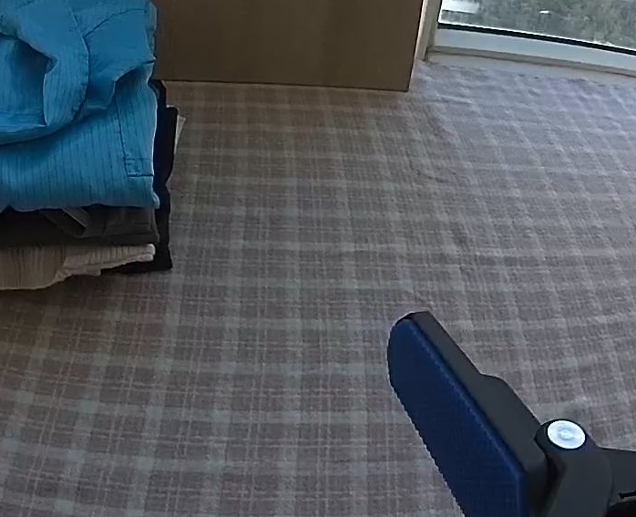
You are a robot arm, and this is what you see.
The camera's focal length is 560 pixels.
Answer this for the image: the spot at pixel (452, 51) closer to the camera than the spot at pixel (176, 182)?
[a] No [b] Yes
[a]
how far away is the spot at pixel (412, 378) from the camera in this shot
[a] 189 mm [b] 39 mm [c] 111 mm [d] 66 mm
[c]
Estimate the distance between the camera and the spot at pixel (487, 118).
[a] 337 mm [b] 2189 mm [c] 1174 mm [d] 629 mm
[d]
